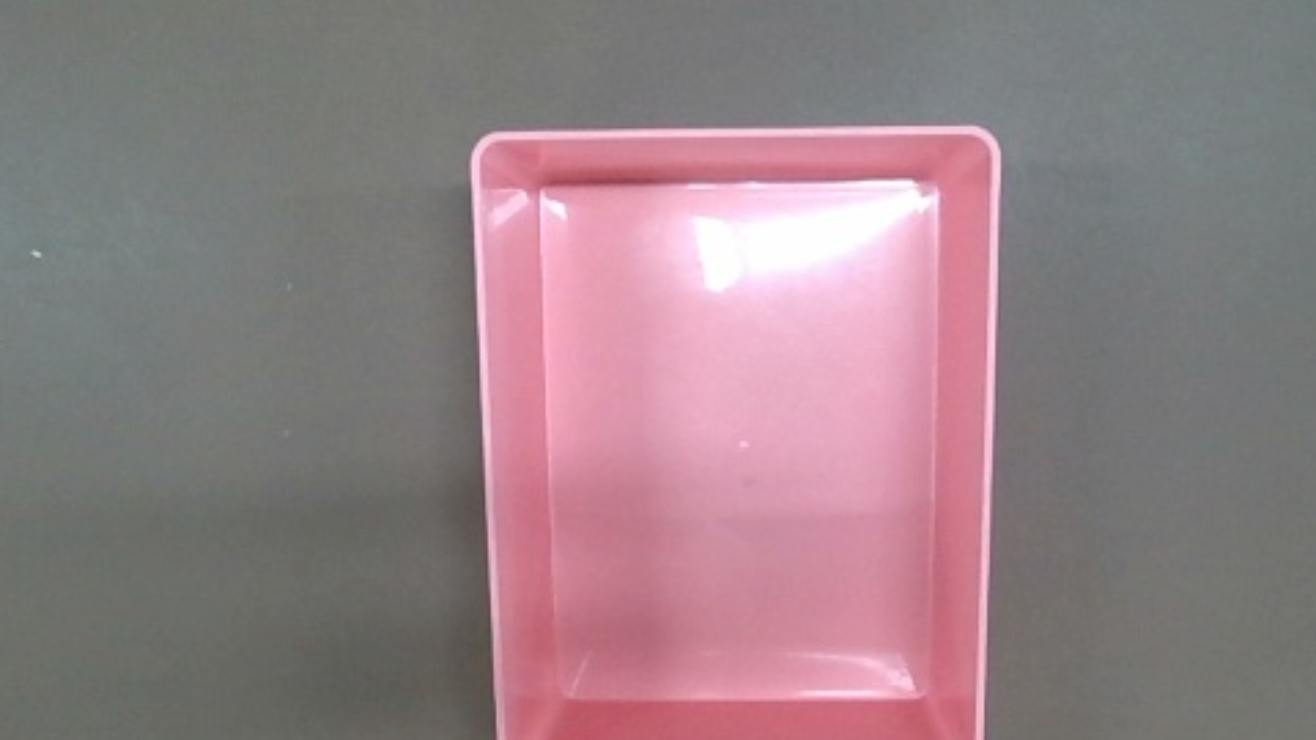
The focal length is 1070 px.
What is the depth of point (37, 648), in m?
0.629
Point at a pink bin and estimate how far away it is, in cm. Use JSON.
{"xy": [736, 327], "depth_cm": 59.0}
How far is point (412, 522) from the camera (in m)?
0.612
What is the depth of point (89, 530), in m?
0.616
